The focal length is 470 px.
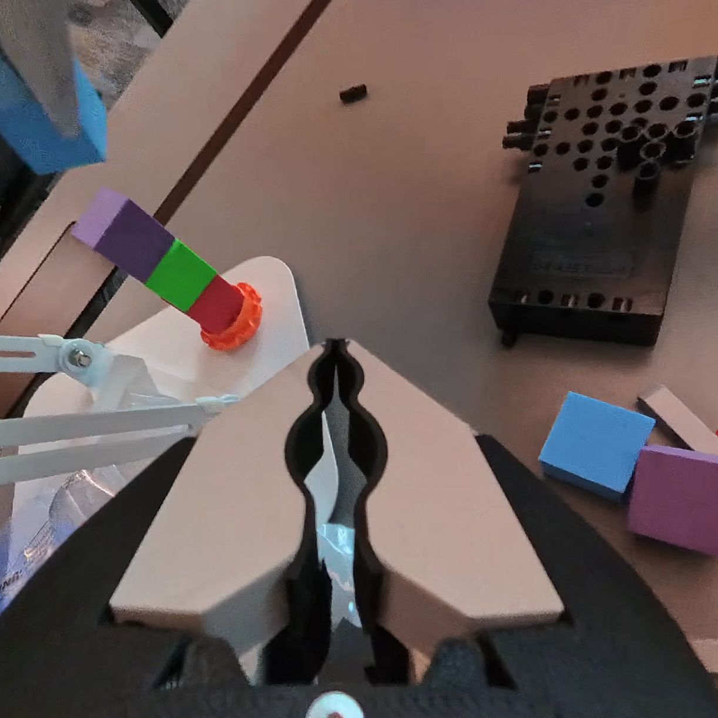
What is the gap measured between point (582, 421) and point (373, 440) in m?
0.091

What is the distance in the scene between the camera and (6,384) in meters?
0.351

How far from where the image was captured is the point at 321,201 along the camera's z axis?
0.280 meters

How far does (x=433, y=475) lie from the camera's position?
8.5cm

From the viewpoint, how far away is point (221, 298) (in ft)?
0.772

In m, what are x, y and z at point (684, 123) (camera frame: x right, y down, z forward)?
(0.110, -0.079, 0.175)

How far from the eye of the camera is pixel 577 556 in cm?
7.1

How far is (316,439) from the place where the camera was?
10.4 cm

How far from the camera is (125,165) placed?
1.280 ft

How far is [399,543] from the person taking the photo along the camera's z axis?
71 mm

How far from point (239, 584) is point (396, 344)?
0.549 ft

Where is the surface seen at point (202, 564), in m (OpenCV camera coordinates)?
(-0.023, 0.031, 0.067)

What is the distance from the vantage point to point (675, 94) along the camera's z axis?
18.7cm

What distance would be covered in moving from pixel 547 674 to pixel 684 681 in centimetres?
1.6

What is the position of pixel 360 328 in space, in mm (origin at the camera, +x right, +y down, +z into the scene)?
(0, -14, 235)
